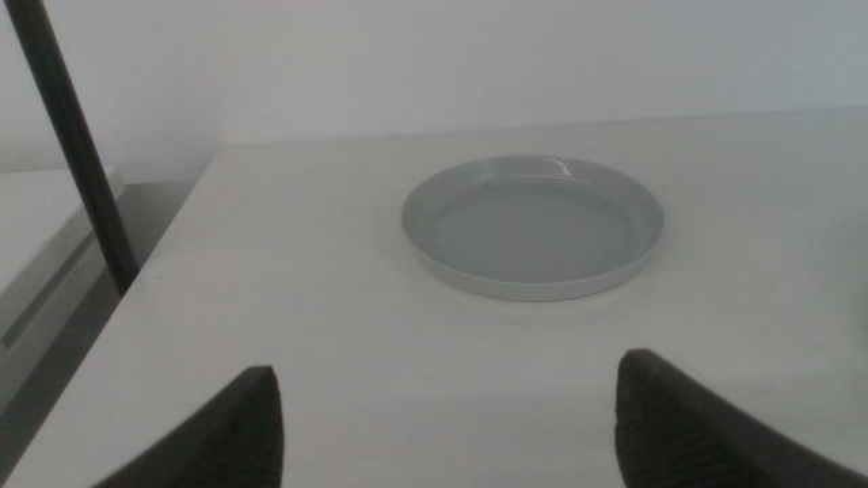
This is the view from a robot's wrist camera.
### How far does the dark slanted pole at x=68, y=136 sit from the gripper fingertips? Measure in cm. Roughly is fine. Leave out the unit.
37

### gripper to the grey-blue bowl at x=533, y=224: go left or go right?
right

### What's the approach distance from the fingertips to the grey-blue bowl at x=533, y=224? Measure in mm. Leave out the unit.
340

